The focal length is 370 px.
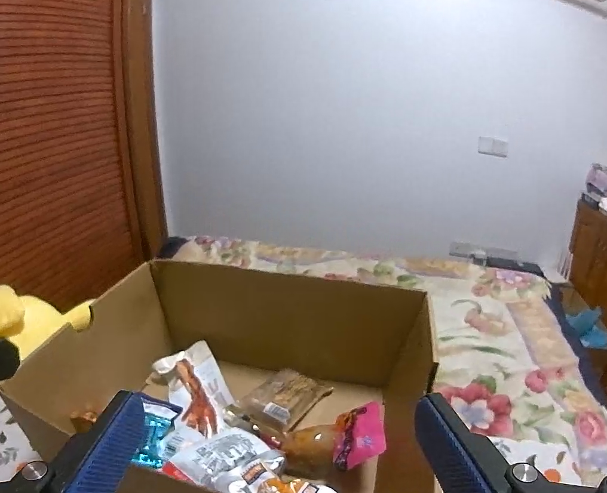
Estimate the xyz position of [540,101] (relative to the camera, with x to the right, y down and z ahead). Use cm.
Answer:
(128.0, -82.3, 157.4)

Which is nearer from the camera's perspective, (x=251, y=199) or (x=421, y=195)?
(x=421, y=195)

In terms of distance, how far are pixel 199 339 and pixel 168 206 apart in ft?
6.930

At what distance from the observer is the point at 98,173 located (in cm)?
102.0

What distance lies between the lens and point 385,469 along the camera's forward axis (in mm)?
253

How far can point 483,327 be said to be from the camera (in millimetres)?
962

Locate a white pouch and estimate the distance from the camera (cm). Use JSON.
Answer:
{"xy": [223, 455], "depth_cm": 25.5}

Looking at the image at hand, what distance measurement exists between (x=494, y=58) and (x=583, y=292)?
1.313 meters

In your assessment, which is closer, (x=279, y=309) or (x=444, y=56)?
(x=279, y=309)

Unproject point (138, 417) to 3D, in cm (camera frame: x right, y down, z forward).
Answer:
(-5.2, 5.3, 9.8)

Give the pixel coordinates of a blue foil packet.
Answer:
(154, 437)

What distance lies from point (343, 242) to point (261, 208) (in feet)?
1.730

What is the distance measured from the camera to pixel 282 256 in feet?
4.455

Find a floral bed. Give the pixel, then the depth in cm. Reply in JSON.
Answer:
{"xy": [497, 327], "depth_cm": 95.4}

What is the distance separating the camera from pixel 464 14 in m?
1.518

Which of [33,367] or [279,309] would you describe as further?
[279,309]

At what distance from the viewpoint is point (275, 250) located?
55.04 inches

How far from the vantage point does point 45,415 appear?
0.226m

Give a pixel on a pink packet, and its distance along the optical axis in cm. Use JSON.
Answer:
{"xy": [362, 434], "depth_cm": 26.7}

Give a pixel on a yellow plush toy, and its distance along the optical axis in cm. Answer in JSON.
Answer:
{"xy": [2, 327], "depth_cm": 50.6}

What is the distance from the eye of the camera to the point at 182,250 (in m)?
1.152

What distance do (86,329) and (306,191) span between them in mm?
1862

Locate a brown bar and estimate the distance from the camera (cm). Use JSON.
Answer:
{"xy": [288, 396], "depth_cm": 32.6}
